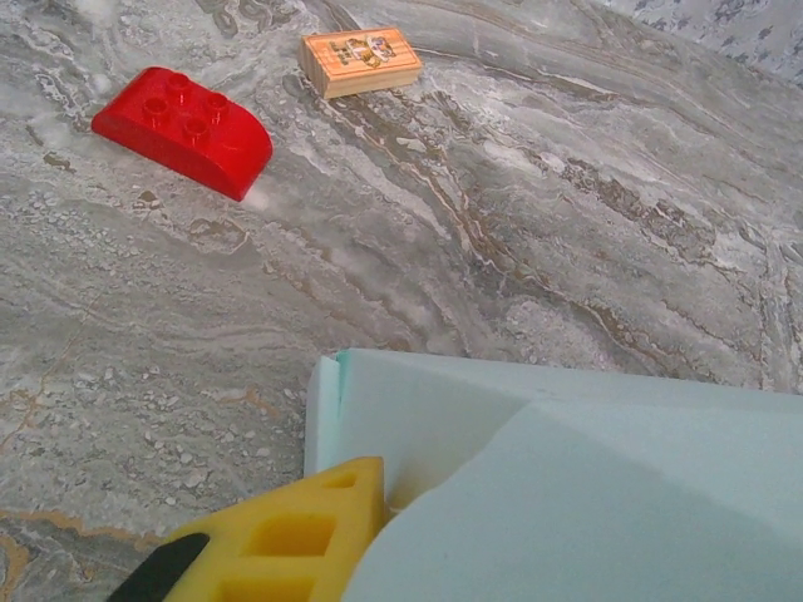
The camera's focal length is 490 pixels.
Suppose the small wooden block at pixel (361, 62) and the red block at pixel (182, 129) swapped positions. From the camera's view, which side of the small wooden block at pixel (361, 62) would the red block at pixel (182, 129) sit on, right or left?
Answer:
right
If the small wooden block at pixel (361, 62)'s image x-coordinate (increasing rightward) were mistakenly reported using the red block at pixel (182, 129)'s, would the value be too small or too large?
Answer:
too small
